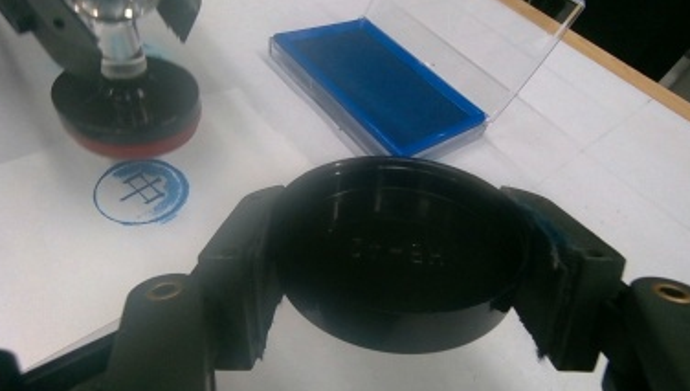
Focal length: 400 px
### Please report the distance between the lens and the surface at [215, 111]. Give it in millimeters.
240

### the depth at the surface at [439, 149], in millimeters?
243

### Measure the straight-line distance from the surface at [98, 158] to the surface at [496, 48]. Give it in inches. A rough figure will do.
10

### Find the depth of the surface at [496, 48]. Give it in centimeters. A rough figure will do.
26

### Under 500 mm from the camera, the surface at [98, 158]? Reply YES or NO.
YES

